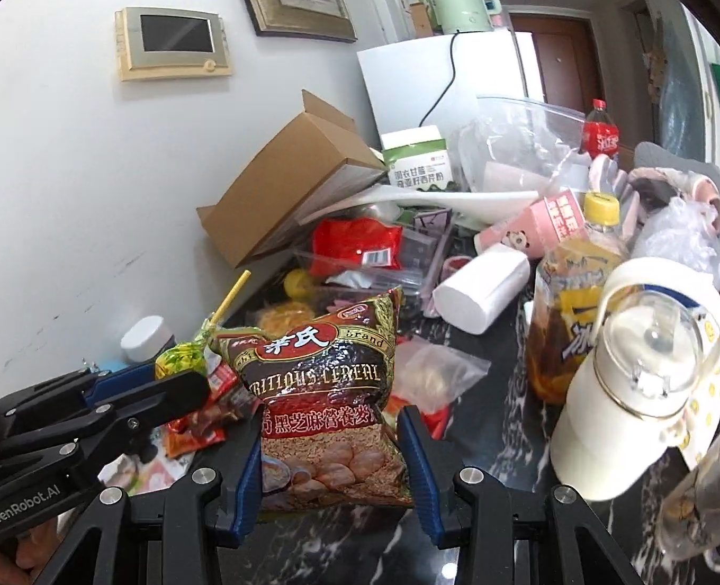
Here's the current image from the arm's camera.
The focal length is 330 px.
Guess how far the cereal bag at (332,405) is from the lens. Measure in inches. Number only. 3.4
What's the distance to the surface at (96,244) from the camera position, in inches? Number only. 13.3
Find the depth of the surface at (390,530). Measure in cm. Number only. 21.2
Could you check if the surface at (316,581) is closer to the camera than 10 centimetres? No
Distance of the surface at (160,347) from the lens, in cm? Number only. 37.4
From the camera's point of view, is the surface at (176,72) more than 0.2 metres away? Yes
